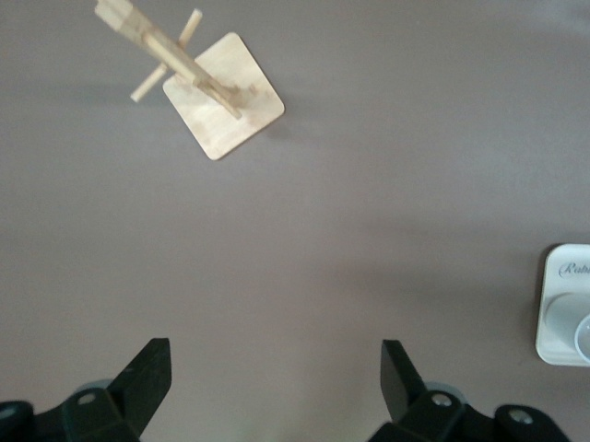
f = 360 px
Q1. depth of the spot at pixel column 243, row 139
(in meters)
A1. 0.625 meters

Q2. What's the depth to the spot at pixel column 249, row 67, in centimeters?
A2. 60.8 centimeters

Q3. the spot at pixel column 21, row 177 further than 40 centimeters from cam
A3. yes

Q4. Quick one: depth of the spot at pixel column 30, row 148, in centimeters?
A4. 65.8 centimeters

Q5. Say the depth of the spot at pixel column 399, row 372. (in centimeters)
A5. 12.3 centimeters

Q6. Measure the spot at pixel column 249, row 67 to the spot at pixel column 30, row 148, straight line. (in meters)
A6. 0.435 meters

